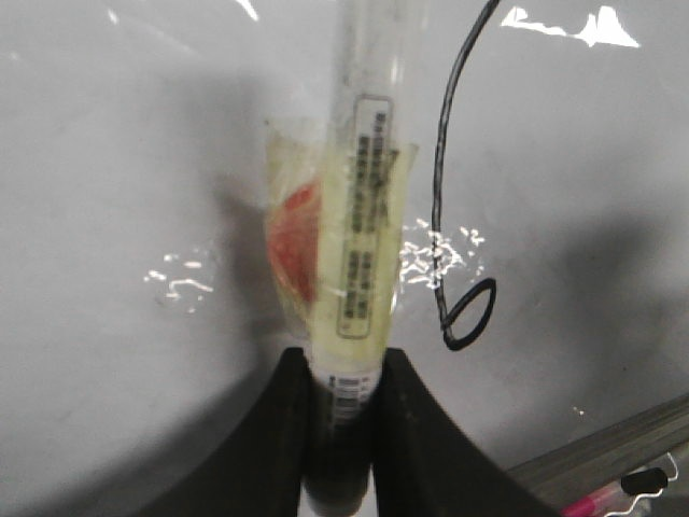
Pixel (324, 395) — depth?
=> approx. 0.102 m
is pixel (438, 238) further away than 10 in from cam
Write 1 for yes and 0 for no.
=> 0
